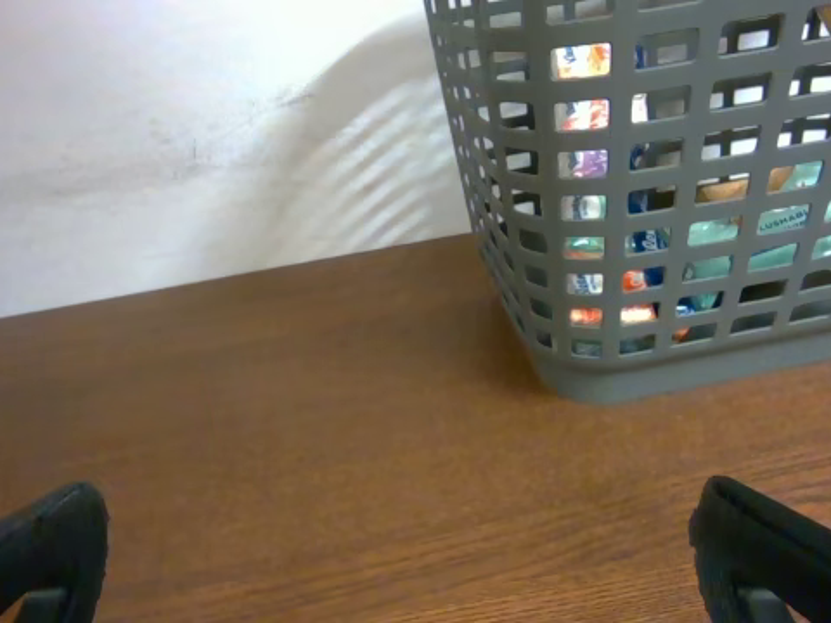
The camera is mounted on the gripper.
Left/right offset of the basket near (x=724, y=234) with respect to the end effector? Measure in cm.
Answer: Maybe 15.9cm right.
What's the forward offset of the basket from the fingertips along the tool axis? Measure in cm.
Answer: Still 21.0cm.
